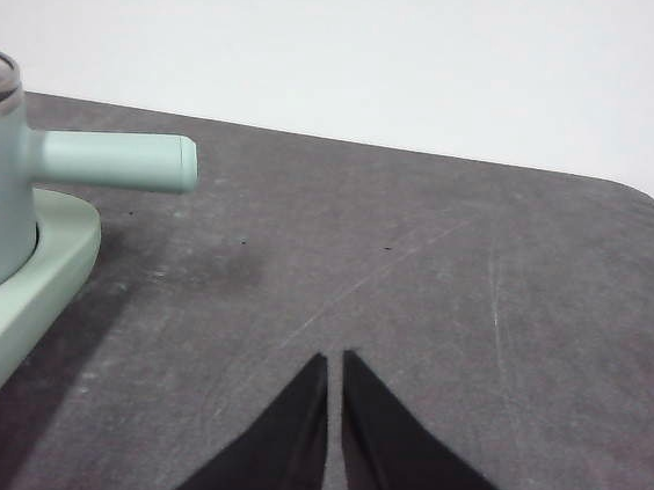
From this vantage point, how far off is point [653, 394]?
The depth is 346 mm.
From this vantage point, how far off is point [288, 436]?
The depth is 84 mm.
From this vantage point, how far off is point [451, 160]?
The depth is 715 mm.
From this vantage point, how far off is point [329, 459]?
The depth is 264 mm.
